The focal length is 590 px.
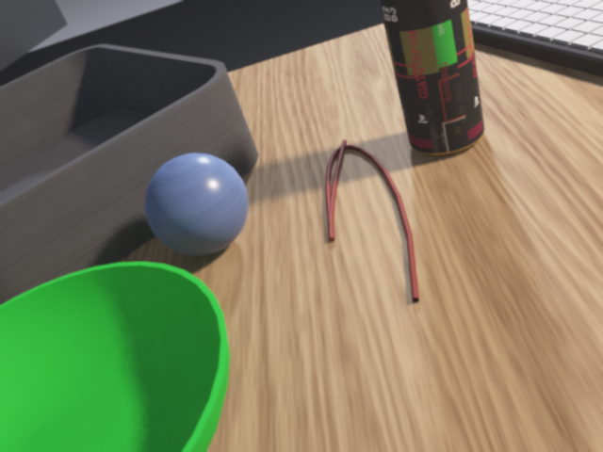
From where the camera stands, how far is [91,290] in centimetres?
33.2

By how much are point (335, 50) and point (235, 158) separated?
250mm

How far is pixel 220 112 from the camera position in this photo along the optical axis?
44.0cm

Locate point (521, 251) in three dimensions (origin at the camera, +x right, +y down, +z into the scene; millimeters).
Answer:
(116, 14, 309)

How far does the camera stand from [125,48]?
1.968 ft

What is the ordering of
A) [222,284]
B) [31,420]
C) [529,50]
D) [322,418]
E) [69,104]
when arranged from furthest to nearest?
1. [69,104]
2. [529,50]
3. [222,284]
4. [31,420]
5. [322,418]

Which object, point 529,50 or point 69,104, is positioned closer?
point 529,50

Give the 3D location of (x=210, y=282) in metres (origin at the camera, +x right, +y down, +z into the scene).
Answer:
(-0.057, 0.035, 0.368)

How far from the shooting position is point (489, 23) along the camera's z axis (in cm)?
53.2

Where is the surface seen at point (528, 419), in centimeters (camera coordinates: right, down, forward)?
(9.0, 7.7, 23.2)

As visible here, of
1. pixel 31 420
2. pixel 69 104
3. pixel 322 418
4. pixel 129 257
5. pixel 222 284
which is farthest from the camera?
pixel 69 104

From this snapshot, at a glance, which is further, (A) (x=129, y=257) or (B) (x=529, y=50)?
(B) (x=529, y=50)

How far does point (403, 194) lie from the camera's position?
38.3 centimetres

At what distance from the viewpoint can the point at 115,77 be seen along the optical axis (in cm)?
66.0

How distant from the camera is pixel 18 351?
32.6 cm

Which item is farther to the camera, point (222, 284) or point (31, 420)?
point (222, 284)

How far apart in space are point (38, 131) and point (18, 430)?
1.434 ft

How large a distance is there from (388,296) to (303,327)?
4.8 centimetres

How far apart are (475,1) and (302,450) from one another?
1.634 feet

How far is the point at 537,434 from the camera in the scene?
22.6cm

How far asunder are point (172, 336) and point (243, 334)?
0.124 ft

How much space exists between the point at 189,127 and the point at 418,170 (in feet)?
0.547

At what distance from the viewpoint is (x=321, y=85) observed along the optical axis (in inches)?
22.69
